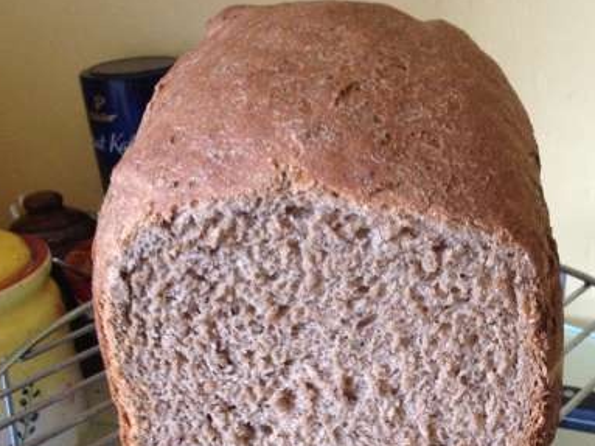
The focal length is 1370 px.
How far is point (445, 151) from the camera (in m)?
0.38
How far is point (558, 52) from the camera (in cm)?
52.0
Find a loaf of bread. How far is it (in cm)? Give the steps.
Location: (333, 240)
Edges: (104, 207), (556, 277)
Size in the image = sqrt((556 - 104)^2 + (277 - 207)^2) = 457 px
True size ≈ 13.0 cm
Depth = focal length * true size / size in the image = 1370 * 13.0 / 457 = 39.0 cm
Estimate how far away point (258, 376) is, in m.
0.40
